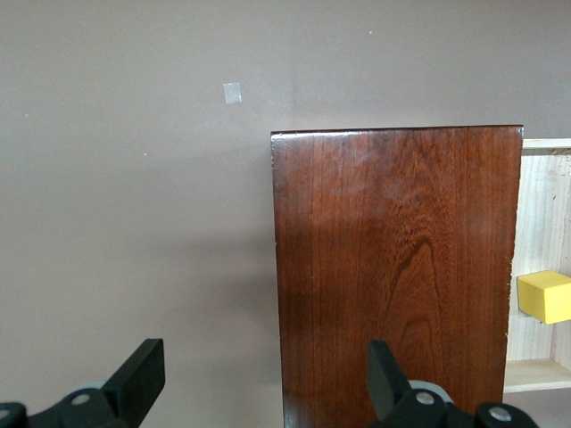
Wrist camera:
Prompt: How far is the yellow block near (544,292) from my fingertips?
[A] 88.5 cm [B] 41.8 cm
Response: [B] 41.8 cm

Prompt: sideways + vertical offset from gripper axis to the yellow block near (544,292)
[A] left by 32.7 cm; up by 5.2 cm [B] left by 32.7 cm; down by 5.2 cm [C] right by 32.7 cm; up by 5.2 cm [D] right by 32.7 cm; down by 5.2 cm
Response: [D] right by 32.7 cm; down by 5.2 cm

